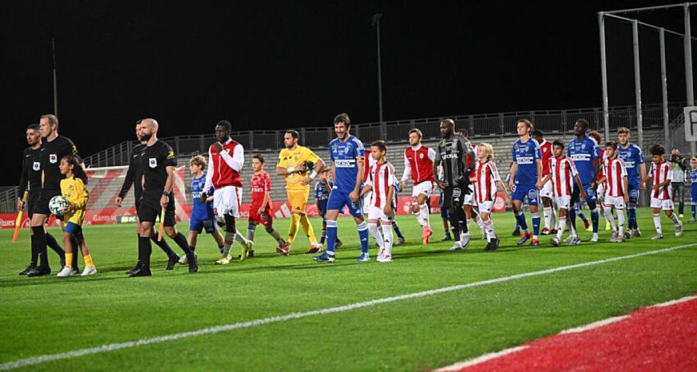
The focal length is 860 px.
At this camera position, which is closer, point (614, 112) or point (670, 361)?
point (670, 361)

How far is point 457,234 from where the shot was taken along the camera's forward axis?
54.1 feet

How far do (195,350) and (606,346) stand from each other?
2.88m

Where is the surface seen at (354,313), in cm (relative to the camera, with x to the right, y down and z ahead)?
(5, 116, 780)

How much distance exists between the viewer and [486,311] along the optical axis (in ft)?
25.0

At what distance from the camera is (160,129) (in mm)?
59125

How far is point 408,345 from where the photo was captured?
6082 millimetres

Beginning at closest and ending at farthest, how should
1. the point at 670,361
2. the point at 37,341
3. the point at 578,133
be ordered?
the point at 670,361 < the point at 37,341 < the point at 578,133

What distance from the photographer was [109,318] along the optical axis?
7910mm

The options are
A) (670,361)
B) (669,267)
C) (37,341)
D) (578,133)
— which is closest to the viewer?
(670,361)

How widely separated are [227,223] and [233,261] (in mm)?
678

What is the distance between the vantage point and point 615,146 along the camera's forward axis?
18.0 m

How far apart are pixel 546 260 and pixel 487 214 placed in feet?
10.0

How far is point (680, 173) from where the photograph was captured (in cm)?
2997

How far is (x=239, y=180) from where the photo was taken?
15.0 metres

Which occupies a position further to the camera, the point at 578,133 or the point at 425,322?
the point at 578,133

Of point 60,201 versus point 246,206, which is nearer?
point 60,201

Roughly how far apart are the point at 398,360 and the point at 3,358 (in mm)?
2807

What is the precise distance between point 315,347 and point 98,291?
198 inches

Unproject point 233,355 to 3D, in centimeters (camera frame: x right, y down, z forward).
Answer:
(-80, 117, 594)

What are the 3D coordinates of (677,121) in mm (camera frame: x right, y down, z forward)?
(14386, -2812, 37469)

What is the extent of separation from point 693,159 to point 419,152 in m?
13.8

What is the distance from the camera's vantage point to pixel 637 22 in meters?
26.9
